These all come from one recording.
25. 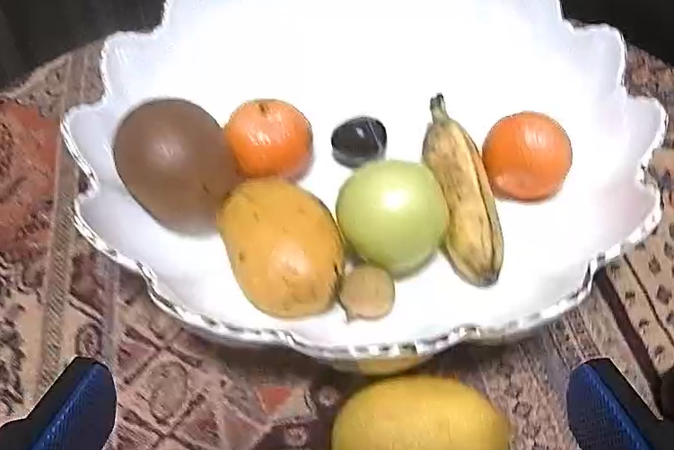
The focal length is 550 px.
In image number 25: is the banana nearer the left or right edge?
Right
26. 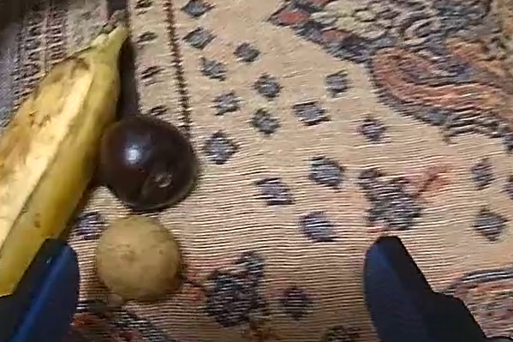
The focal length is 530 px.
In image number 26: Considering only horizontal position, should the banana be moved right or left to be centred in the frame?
Right
